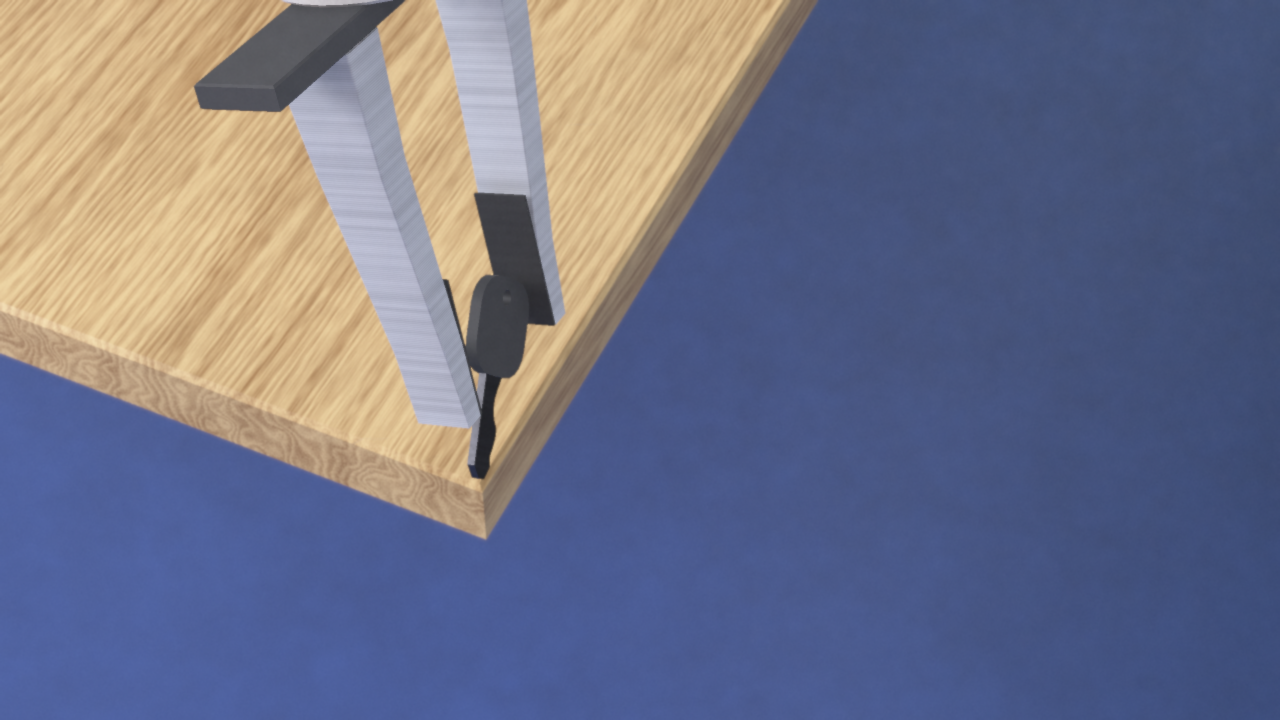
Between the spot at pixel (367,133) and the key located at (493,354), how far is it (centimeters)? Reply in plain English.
approx 8.8 cm

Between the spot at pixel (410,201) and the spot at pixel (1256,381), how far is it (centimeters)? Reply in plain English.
approx 122.0 cm

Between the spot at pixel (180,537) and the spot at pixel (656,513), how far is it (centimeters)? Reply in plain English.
approx 30.5 cm

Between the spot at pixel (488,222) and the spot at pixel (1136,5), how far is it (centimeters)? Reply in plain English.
approx 139.2 cm

